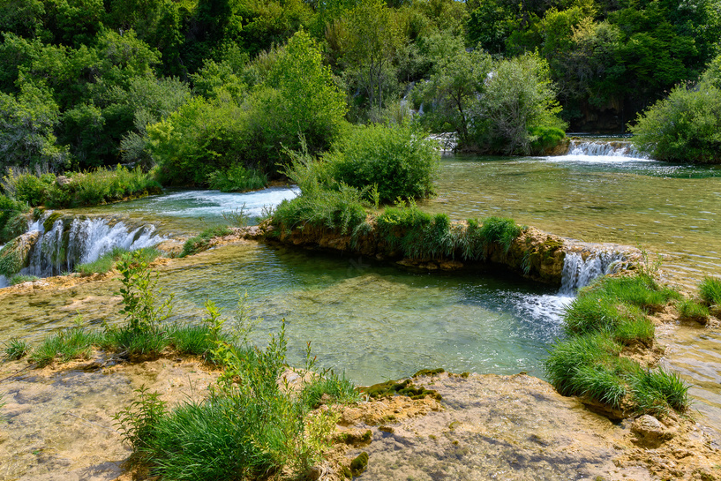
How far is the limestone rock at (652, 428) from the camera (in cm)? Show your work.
Opposite edges: (636, 418), (663, 441)
Real size ≈ 26.8 cm
Size in the image = √((663 − 636)² + (441 − 418)²) = 35 px
Focal length ≈ 420 px
Distance from the camera = focal length × real size ÷ size in the image = 420 × 26.8 ÷ 35 = 321.6 cm
